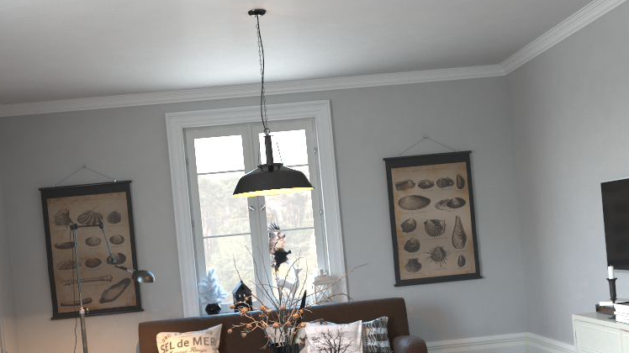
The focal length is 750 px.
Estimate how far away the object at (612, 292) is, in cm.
427.0
